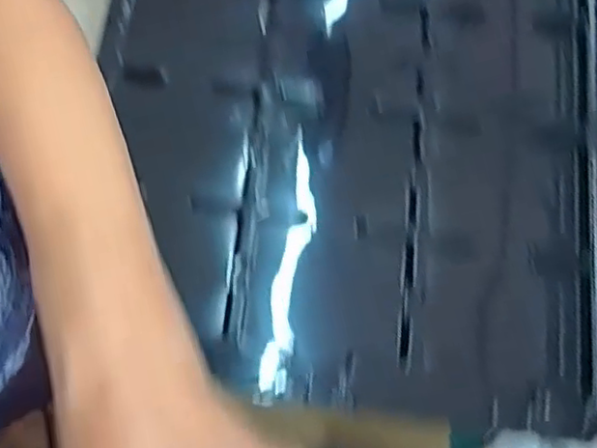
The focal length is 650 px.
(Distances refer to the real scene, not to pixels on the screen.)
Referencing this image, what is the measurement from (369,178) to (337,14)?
0.115 metres

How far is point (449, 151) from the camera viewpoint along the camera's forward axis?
43.9 centimetres

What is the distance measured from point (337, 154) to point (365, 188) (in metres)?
0.029

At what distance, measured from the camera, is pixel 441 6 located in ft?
1.490

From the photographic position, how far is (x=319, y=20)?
43.9 cm

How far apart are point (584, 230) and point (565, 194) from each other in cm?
2.4

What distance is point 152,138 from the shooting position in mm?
415

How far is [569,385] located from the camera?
415 mm

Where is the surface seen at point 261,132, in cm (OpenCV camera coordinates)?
(-2.5, -6.0, 42.5)

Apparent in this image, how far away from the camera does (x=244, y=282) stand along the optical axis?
1.318ft

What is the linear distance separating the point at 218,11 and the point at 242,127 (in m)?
0.086

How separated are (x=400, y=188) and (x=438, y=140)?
0.041m

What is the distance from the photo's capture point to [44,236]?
9.49 inches

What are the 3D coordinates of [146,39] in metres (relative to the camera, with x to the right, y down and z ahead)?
(-0.103, -0.125, 0.421)

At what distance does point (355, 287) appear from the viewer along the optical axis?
42.8 centimetres

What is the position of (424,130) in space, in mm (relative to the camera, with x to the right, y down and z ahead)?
(80, -62, 438)

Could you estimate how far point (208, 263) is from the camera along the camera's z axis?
1.335 feet

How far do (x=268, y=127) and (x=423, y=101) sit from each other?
103mm
